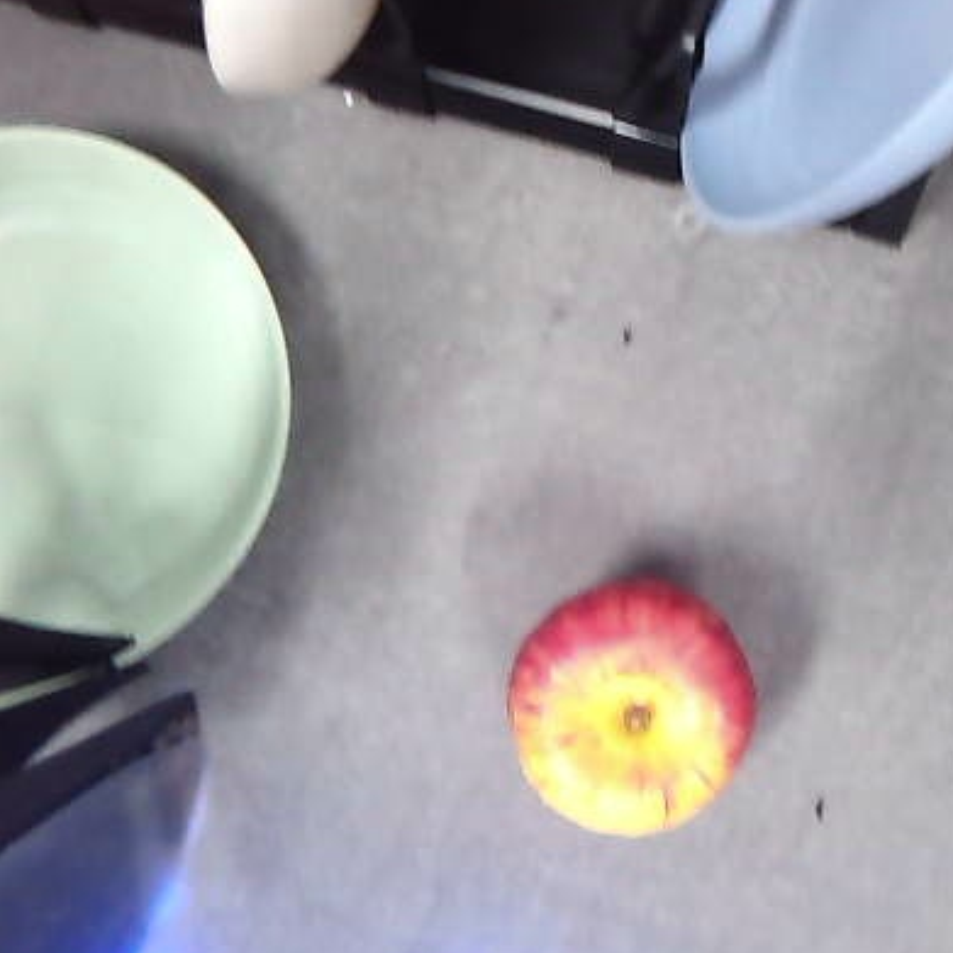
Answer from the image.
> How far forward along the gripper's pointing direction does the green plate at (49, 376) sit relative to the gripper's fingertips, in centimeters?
roughly 26.3 centimeters
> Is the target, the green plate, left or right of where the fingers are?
left
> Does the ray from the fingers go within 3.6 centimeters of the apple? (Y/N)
N
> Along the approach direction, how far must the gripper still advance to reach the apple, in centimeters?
roughly 14.3 centimeters
